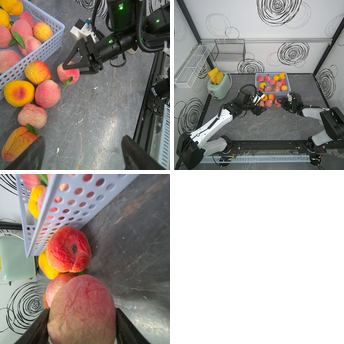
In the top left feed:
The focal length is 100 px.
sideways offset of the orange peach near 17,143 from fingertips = Left by 5.5in
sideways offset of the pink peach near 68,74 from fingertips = Left by 1.6in
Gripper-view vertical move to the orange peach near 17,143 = Down
